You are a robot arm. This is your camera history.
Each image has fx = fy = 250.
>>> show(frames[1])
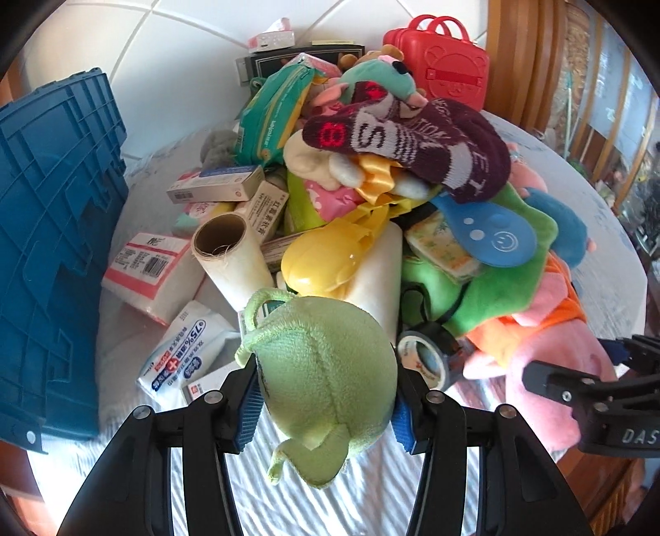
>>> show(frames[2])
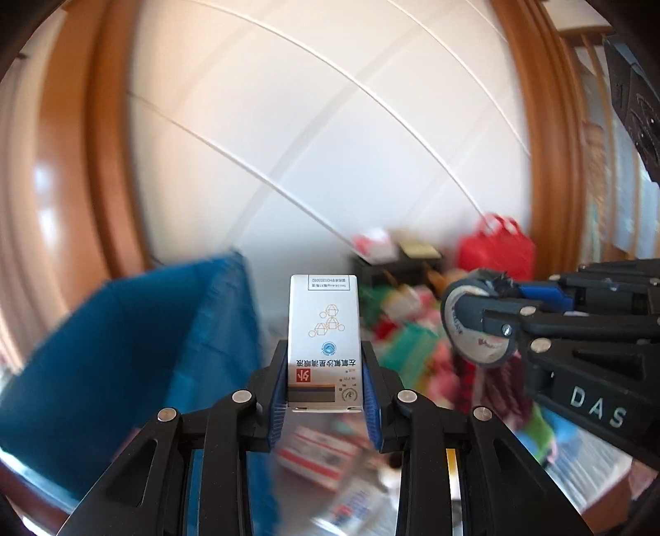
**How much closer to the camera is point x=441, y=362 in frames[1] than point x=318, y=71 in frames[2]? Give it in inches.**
16.9 in.

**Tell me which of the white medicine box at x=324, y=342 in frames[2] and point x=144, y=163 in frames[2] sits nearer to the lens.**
The white medicine box at x=324, y=342 in frames[2].

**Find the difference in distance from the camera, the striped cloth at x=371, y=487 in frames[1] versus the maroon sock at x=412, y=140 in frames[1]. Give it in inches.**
0.8 in.

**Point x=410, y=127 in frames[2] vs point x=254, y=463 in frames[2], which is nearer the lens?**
Point x=254, y=463 in frames[2].

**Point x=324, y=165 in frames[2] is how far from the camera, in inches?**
27.7 in.

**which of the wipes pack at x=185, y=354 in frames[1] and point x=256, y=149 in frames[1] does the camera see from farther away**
Point x=256, y=149 in frames[1].

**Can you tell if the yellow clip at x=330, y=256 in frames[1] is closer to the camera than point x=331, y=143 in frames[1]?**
Nope.

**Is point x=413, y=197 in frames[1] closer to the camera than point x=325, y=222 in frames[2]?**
Yep.

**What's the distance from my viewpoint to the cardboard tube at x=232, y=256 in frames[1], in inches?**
6.0 in.

